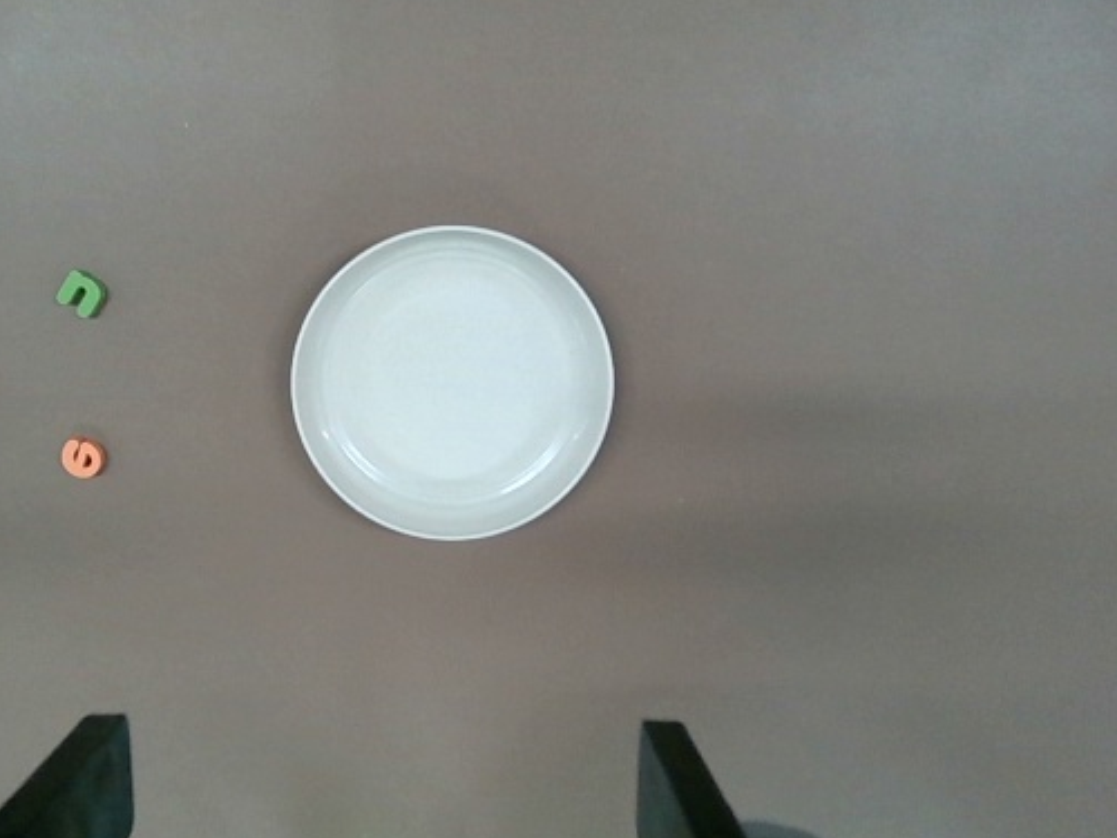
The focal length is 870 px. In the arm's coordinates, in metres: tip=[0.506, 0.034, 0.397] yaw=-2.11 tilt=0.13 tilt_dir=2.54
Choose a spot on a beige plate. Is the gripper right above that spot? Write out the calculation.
Beige plate: pixel (454, 385)
Where the gripper would land: (430, 370)
Offset right in the image: about 0.016 m
Offset up in the image: about -0.010 m
Image right, in the arm's axes = (cos(yaw), sin(yaw)) = (cos(-2.11), sin(-2.11)) = (-0.513, -0.858)
Image up, in the arm's axes = (-sin(yaw), cos(yaw)) = (0.858, -0.513)
Move = offset right * image right + offset up * image up = 0.016 * (-0.513, -0.858) + (-0.010) * (0.858, -0.513) = (-0.017, -0.009) m
Target = tip + move = (0.506, 0.034) + (-0.017, -0.009) = (0.489, 0.025) m
Distance to move = sqrt((-0.017)^2 + (-0.009)^2) = 0.019 m
Lined up (within 0.02 m)? 0.019 < 0.02, so yes
